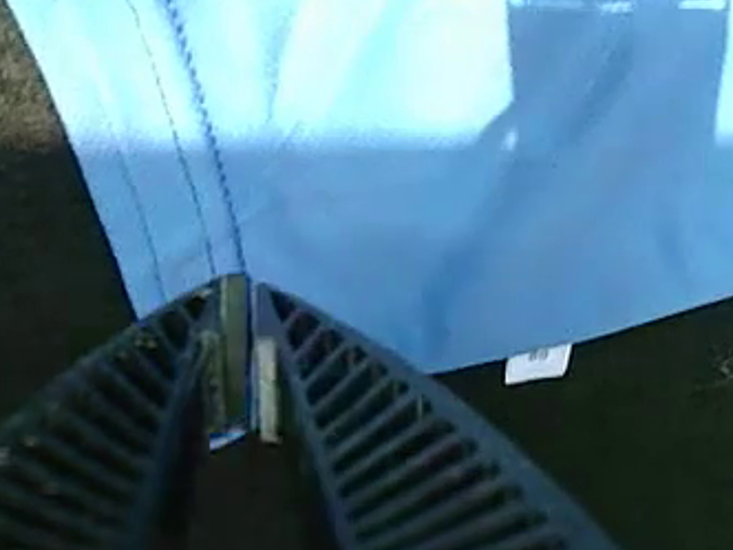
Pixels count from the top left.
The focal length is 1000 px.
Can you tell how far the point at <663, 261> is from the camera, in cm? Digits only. 20.1
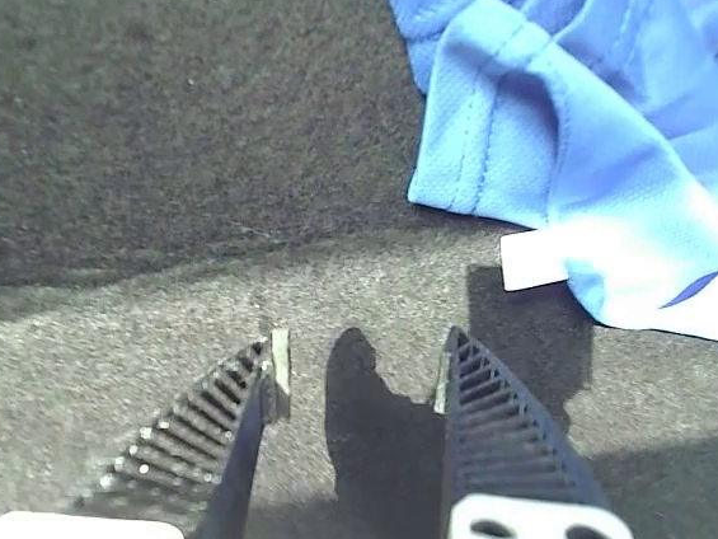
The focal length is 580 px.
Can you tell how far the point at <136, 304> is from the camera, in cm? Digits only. 15.7
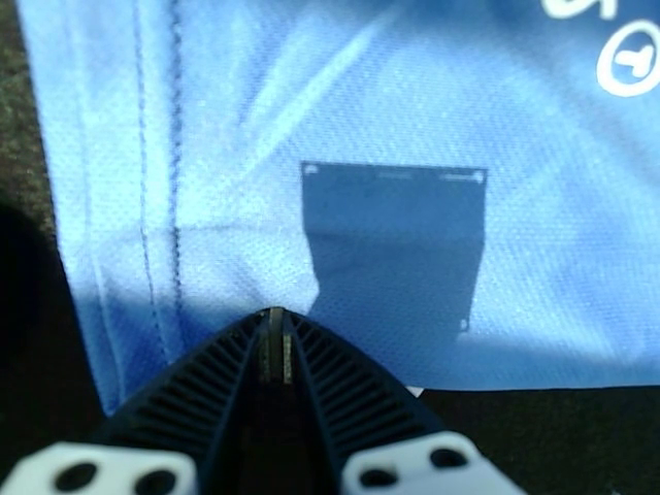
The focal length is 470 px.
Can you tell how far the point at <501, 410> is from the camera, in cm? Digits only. 14.6
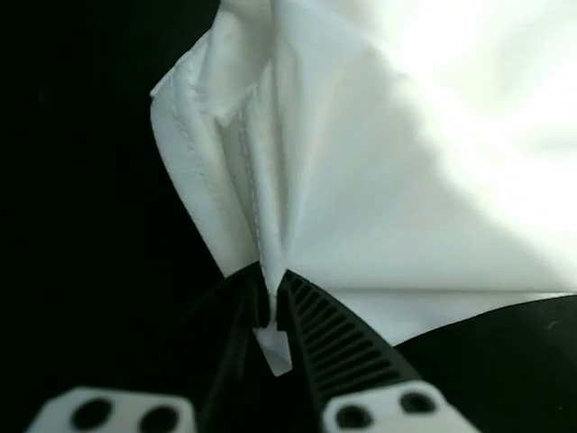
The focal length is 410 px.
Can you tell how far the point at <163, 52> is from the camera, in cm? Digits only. 12.2
